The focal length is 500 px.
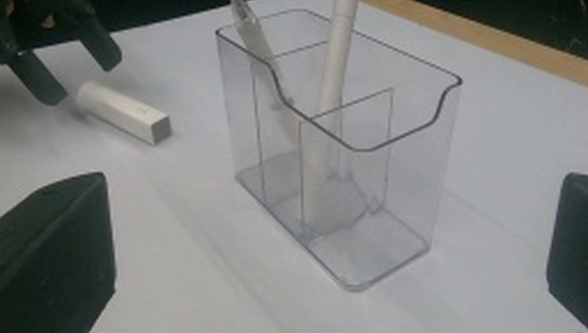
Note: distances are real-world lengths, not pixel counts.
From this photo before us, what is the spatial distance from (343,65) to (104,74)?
0.291 meters

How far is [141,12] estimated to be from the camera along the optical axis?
0.983m

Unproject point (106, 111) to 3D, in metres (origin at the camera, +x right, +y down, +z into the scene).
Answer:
(-0.146, -0.043, 0.383)

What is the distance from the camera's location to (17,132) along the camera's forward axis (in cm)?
38.6

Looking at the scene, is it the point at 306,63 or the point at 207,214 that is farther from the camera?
the point at 207,214

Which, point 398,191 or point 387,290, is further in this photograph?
point 387,290

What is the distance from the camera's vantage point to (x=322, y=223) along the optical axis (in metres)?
0.245

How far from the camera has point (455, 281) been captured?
257 mm

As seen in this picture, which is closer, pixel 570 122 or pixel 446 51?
pixel 570 122

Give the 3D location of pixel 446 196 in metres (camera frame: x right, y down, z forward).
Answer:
(0.094, 0.018, 0.312)

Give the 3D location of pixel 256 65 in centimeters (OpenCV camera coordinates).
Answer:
(-1.9, -5.0, 24.4)

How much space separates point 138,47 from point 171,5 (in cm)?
54.3

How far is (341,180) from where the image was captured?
0.708 ft

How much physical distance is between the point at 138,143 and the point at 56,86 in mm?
73

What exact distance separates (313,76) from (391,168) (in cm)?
8.6

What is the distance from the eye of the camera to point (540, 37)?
156.4cm

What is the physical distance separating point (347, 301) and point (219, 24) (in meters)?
0.419

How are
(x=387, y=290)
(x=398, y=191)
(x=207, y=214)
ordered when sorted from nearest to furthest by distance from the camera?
(x=398, y=191) < (x=387, y=290) < (x=207, y=214)

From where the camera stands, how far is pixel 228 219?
0.979 ft

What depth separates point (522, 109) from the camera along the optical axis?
39.6 centimetres

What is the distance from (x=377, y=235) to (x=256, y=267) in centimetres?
7.1

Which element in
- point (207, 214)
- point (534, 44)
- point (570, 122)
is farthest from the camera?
point (534, 44)

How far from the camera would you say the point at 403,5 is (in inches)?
25.92
